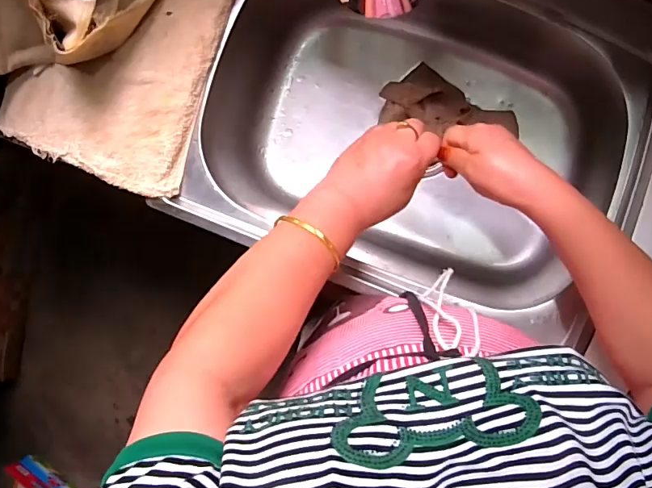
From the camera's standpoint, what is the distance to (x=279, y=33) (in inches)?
23.92

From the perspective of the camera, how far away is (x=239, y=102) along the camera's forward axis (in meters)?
0.597

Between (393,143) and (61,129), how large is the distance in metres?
0.428

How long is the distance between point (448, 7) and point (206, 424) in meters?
0.568

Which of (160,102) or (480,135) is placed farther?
(160,102)

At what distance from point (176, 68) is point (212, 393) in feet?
1.267

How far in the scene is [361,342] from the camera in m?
0.396

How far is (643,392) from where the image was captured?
33.0 cm

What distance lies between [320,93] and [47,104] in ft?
1.239

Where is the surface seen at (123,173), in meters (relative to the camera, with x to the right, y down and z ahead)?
(-0.238, -0.086, 0.554)

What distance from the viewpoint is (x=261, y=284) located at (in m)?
0.368

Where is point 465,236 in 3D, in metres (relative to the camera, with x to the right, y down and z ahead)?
(0.190, -0.011, 0.657)

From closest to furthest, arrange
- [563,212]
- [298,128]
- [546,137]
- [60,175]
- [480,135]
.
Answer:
[563,212] → [480,135] → [546,137] → [298,128] → [60,175]

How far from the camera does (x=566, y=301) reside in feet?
1.611

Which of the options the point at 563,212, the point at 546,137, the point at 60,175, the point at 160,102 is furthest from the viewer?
the point at 60,175

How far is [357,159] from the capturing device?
1.468ft

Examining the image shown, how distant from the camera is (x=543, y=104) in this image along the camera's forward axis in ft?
1.973

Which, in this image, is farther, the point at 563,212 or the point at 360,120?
the point at 360,120

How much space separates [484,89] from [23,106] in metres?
0.641

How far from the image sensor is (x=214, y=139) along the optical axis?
0.574 meters

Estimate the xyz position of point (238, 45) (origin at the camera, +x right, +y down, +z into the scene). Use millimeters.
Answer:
(-99, -239, 555)

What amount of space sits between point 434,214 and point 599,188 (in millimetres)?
234

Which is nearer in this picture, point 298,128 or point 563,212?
point 563,212
